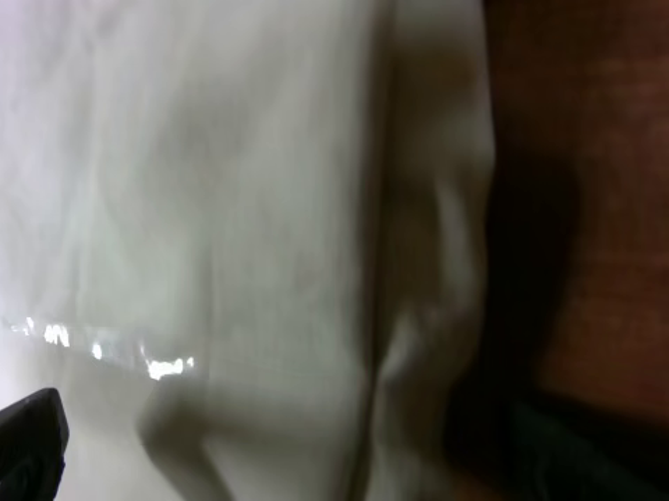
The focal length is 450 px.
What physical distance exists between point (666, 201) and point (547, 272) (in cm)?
2.4

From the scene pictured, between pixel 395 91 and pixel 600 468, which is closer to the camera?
pixel 600 468

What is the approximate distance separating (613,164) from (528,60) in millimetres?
28

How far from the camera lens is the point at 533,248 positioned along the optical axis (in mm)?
100

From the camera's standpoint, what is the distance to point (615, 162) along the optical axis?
0.09 metres

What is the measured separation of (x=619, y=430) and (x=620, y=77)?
0.07 metres

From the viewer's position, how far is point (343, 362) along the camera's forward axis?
10.6cm

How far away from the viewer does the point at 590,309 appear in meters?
0.10

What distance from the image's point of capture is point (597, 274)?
95 millimetres

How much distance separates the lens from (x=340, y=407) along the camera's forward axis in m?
0.11

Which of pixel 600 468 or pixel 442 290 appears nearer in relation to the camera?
pixel 600 468

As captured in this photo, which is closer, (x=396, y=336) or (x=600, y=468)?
(x=600, y=468)

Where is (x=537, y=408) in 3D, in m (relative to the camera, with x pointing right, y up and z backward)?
(0.038, -0.030, -0.090)

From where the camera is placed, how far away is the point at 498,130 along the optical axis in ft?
0.34

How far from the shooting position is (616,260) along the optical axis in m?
0.09

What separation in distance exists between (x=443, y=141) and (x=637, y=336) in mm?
54

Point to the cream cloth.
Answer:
(216, 209)

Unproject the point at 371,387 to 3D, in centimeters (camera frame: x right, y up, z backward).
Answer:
(0.8, -3.1, -10.4)
